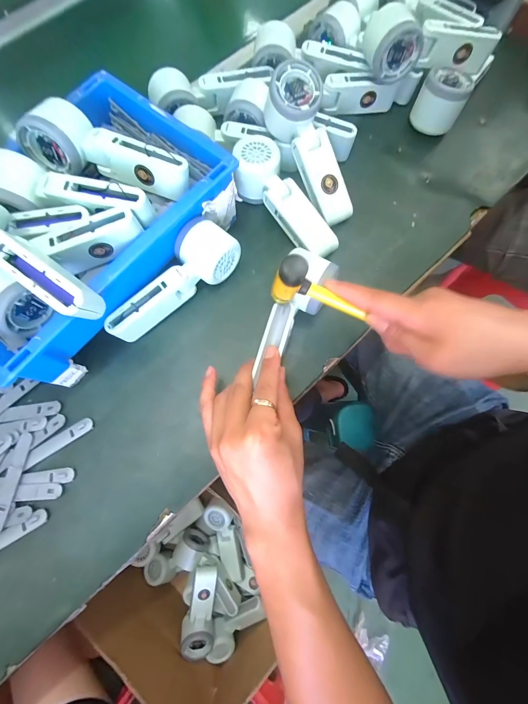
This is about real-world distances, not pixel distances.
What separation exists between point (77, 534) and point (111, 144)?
390 mm

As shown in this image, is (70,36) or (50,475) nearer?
(50,475)

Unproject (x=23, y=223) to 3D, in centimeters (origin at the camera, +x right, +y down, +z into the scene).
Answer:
(-23.1, -12.3, 29.7)

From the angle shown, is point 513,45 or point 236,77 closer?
point 236,77

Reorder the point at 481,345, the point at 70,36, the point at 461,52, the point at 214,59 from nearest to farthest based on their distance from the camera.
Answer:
the point at 481,345
the point at 461,52
the point at 70,36
the point at 214,59

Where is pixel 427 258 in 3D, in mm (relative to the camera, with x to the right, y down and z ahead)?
(202, -116, 382)

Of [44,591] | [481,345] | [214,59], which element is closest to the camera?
[481,345]

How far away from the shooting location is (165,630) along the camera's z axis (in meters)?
0.586

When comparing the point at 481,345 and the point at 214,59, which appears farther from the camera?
the point at 214,59

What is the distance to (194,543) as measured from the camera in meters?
0.607

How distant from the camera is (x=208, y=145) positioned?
32.4cm

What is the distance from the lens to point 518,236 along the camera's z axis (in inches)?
22.94

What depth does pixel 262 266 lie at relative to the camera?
38.3cm

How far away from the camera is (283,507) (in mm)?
259

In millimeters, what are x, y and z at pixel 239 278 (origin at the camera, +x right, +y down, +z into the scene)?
(-30, -91, 378)

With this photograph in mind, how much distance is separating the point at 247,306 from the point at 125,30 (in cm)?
174.4

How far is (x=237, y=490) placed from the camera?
0.871 feet

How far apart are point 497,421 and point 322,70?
0.546 m

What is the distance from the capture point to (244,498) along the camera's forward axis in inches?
10.47

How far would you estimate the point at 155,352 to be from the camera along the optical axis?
352 millimetres

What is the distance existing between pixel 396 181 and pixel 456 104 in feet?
0.340

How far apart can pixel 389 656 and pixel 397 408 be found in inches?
35.62

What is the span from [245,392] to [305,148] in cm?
28.5
